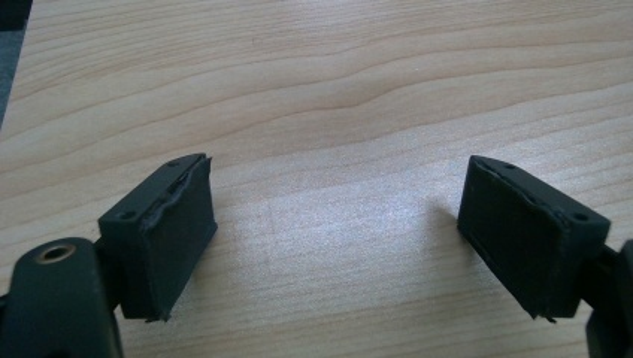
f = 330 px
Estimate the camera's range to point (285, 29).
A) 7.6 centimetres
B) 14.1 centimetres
B
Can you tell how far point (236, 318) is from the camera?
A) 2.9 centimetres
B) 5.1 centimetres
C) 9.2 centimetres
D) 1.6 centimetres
C
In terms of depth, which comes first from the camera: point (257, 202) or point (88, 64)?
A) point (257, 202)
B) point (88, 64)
A
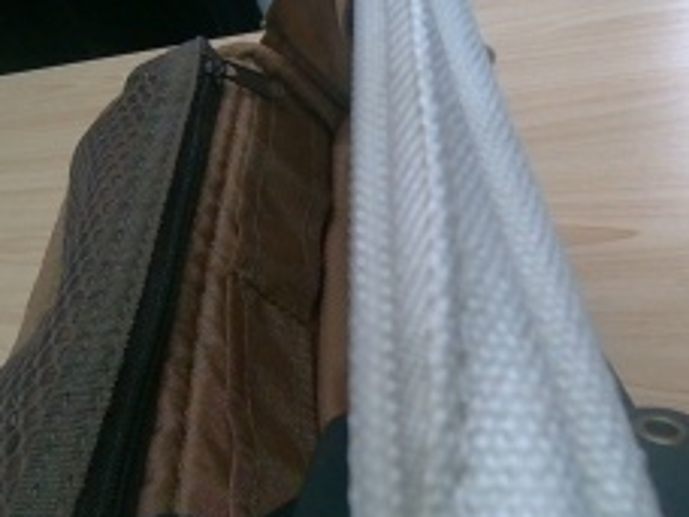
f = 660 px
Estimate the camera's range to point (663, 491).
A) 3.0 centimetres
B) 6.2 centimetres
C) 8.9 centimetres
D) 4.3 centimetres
B
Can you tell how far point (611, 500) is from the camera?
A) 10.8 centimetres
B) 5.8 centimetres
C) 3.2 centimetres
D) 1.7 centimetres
B
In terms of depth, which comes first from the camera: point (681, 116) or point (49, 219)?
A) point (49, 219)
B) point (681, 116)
B
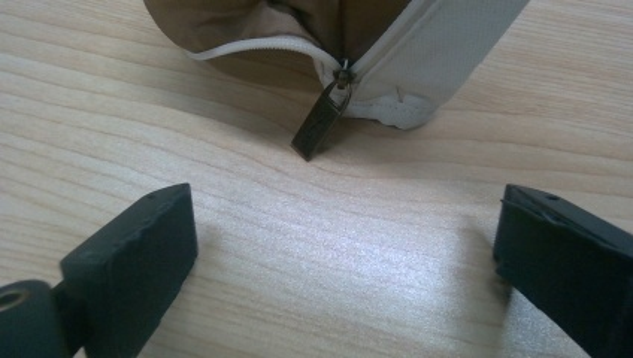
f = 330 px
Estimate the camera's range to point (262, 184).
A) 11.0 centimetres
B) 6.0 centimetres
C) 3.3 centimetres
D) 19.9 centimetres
A
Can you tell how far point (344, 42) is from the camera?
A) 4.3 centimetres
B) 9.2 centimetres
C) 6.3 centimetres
B
